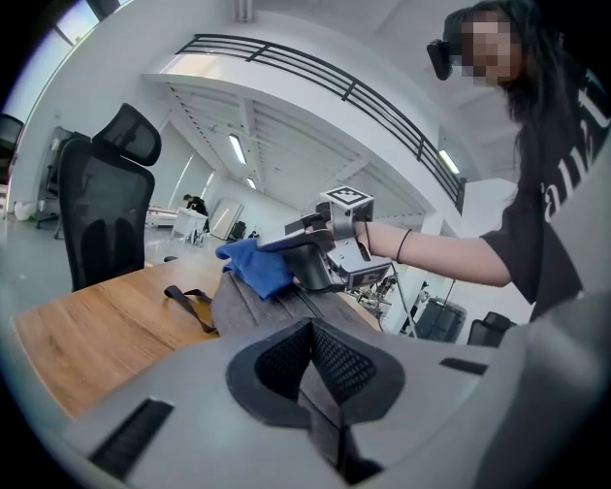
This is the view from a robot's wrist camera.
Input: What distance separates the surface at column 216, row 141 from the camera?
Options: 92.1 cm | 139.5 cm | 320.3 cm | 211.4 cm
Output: 320.3 cm
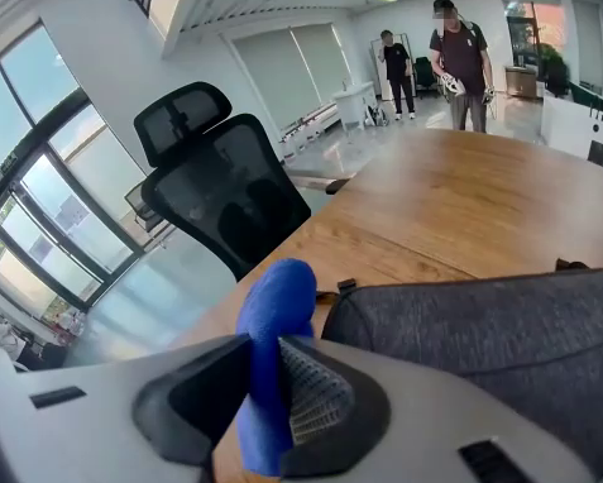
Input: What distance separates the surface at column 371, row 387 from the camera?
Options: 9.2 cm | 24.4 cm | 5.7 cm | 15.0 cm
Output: 5.7 cm
